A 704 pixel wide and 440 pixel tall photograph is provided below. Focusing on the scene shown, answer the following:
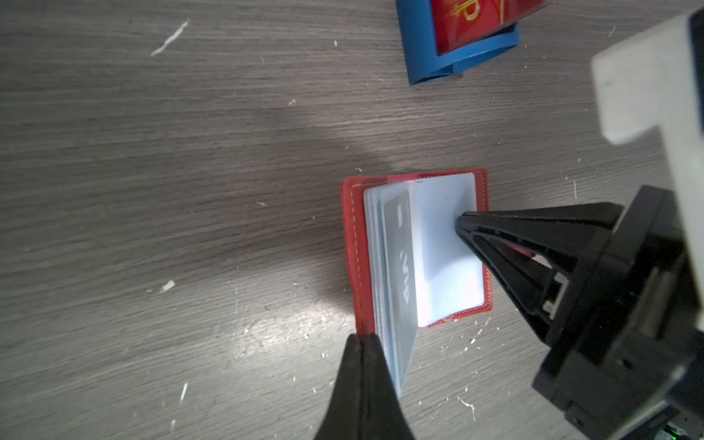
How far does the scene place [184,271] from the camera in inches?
5.10

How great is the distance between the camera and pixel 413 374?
182mm

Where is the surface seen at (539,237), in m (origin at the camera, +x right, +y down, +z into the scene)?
(0.091, 0.012, 0.124)

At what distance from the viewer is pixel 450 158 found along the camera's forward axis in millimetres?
177

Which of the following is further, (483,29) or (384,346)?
(483,29)

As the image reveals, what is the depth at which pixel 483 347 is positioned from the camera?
20.2cm

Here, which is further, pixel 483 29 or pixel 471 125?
pixel 471 125

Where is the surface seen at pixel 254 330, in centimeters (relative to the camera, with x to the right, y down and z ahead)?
(-6.1, 6.5, 14.4)

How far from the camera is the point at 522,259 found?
145mm

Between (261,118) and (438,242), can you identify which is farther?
(438,242)

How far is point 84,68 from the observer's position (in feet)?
0.361

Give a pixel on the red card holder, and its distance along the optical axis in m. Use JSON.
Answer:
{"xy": [352, 244], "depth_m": 0.088}

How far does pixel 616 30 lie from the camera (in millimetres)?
223

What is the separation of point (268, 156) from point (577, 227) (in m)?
0.159

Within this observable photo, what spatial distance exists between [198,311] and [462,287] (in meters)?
0.169

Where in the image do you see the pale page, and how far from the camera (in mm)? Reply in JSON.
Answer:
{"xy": [446, 267], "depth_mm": 173}

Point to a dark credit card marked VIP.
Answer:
(402, 262)

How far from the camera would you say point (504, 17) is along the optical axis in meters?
0.125

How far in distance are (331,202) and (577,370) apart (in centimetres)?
13.3

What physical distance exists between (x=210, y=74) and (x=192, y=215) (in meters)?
0.069
